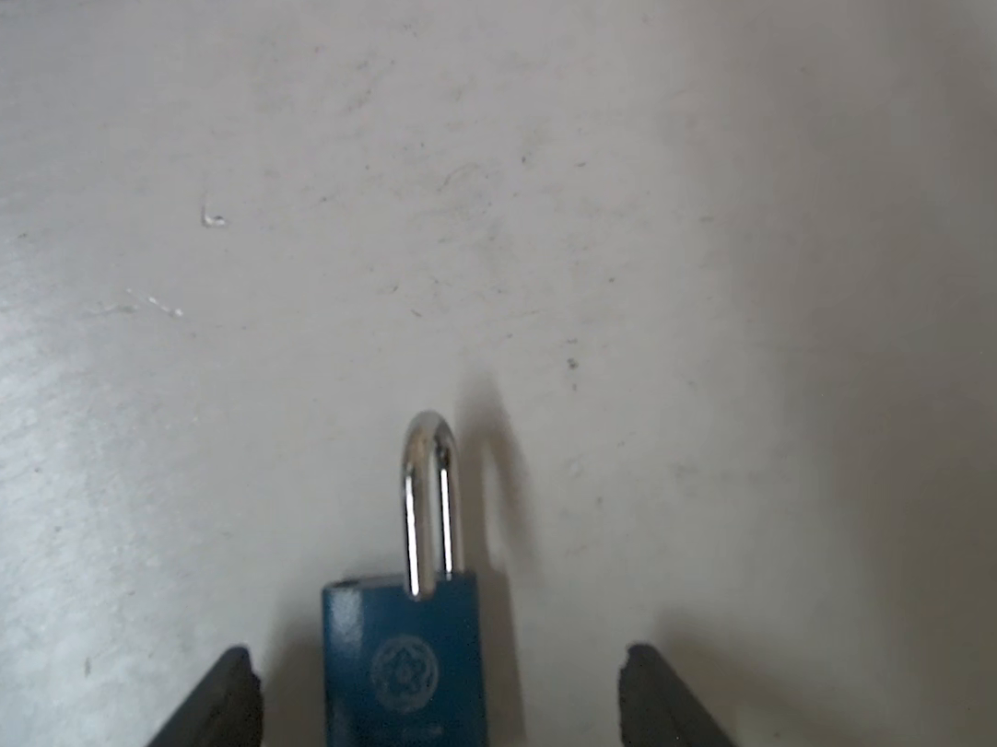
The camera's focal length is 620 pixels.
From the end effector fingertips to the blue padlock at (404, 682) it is 0.2 in.
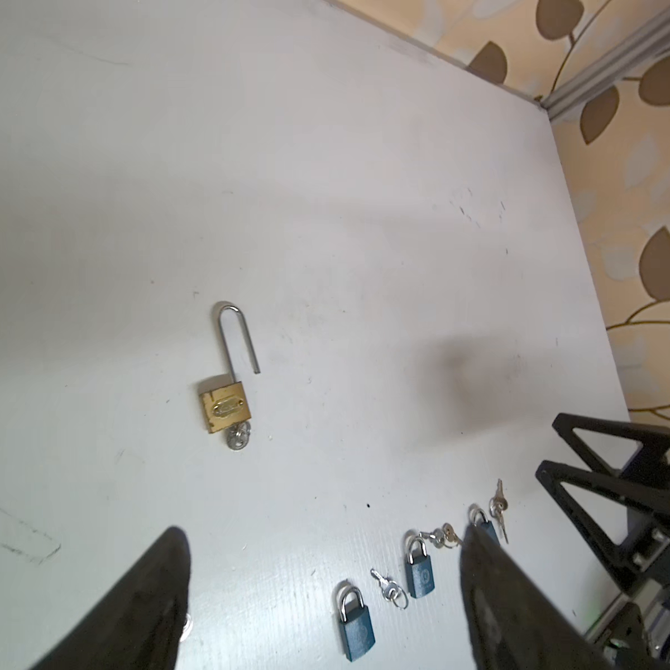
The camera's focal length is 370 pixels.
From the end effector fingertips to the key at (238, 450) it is 7.2 in.
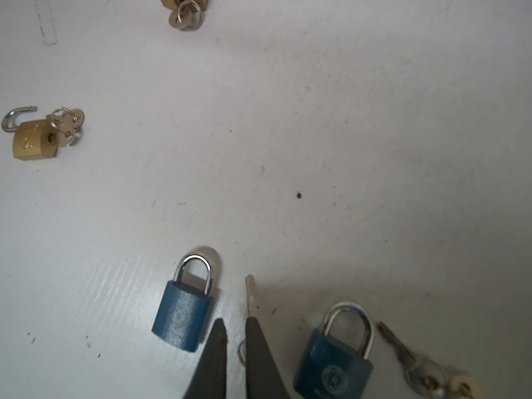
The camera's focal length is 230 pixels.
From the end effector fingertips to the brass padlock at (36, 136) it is 6.6 in.
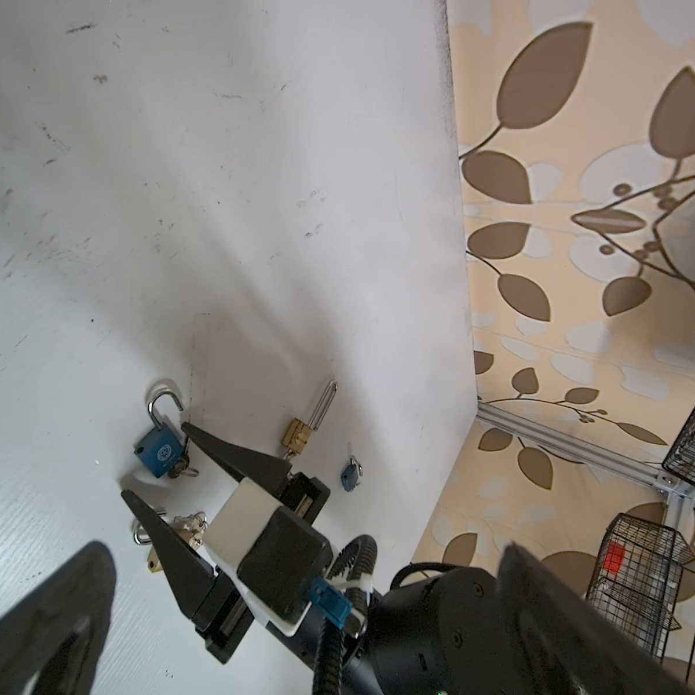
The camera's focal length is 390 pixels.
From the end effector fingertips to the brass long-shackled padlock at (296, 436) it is 10.7 in.
